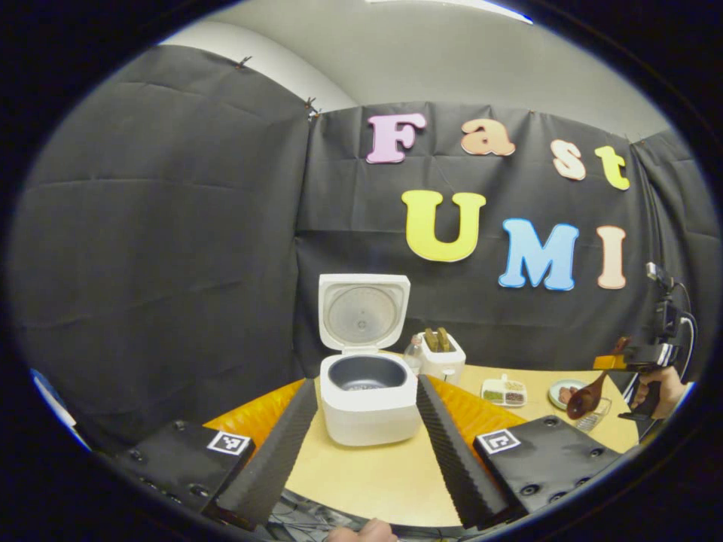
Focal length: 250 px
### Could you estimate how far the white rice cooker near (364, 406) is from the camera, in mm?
roughly 422 mm

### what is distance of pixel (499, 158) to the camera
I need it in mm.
roughly 823 mm

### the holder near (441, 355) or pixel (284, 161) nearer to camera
the holder near (441, 355)

